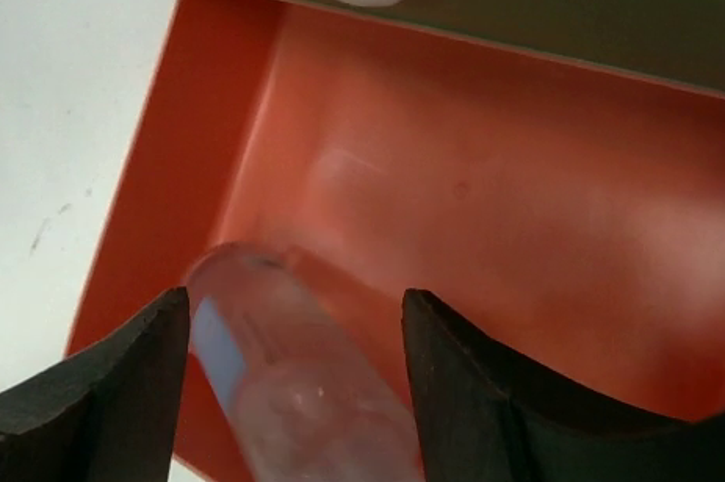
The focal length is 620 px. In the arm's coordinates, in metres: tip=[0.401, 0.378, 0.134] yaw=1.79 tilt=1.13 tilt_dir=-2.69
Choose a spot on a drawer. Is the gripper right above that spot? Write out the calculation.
Drawer: at (594, 212)
Going straight down, the gripper lands at: (388, 318)
Offset right in the image ≈ 0.067 m
Offset up in the image ≈ 0.030 m
Image right, in the arm's axes = (cos(yaw), sin(yaw)) = (cos(1.79), sin(1.79)) = (-0.217, 0.976)
Image up, in the arm's axes = (-sin(yaw), cos(yaw)) = (-0.976, -0.217)
Move = offset right × image right + offset up × image up = 0.067 × (-0.217, 0.976) + 0.030 × (-0.976, -0.217) = (-0.044, 0.059) m
New position = tip + move = (0.401, 0.378) + (-0.044, 0.059) = (0.357, 0.437) m
Length of the move = √((-0.044)² + 0.059²) = 0.074 m
Lined up (within 0.02 m)? 0.074 ≥ 0.02, so no
